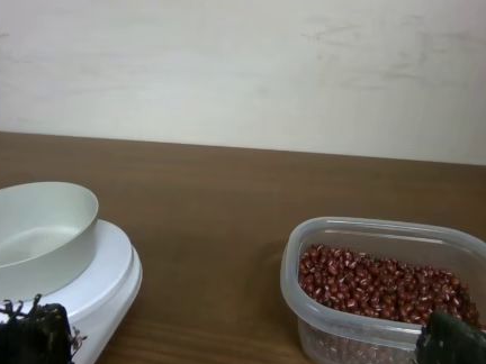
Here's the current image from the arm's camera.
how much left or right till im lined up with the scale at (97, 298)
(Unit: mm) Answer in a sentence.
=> The left/right displacement of the scale at (97, 298) relative to the tool tip is 118 mm left.
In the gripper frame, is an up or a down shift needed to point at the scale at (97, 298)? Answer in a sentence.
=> For pointing at the scale at (97, 298), the required vertical shift in the gripper frame is down.
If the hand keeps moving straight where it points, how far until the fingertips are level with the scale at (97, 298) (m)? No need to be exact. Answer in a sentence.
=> The scale at (97, 298) lies ahead of the gripper tips, along the gripper axis, by 0.15 m.
